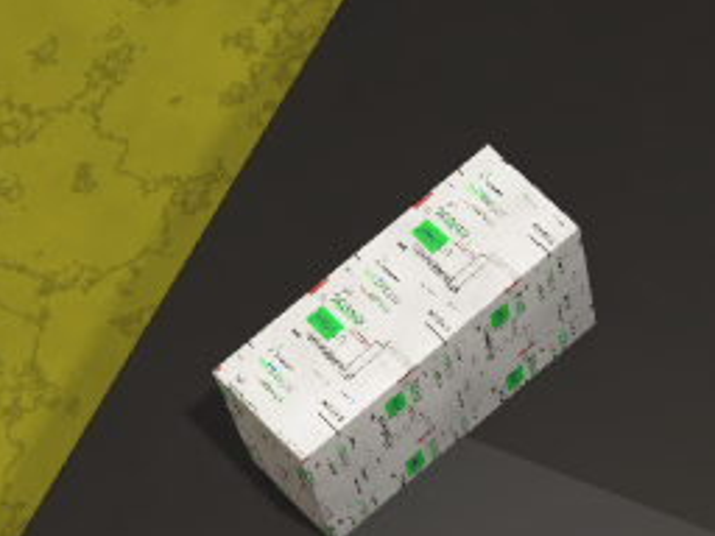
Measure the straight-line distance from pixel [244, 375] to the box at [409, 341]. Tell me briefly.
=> 0.07 metres
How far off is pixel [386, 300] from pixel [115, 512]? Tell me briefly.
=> Approximately 0.18 metres.
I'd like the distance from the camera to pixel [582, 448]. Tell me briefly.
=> Depth: 1.32 metres.
